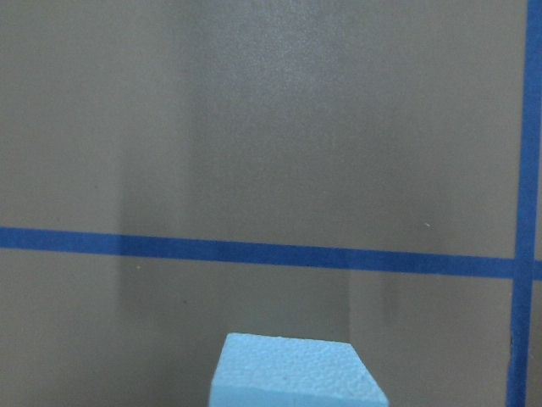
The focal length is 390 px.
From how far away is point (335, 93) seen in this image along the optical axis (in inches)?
7.60

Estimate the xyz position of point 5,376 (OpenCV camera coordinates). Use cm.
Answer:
(-12.8, 8.4, 18.6)

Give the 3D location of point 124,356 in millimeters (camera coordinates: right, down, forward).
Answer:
(-71, 74, 188)

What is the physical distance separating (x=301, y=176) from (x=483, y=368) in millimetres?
131

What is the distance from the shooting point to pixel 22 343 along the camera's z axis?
0.613ft

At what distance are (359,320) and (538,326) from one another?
90mm

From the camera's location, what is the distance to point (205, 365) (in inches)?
7.45

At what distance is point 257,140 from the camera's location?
0.192 m

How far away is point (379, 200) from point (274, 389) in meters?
0.103

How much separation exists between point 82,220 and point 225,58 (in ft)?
0.346

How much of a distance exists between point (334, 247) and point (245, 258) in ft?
0.146

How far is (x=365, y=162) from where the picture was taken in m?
0.193

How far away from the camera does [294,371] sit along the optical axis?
149 millimetres

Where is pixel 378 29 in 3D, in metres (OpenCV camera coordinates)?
(0.053, -0.086, 0.194)

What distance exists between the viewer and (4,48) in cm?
18.9

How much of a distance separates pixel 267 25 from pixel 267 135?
5.4 centimetres

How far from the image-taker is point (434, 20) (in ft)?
0.641

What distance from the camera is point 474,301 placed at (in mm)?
194
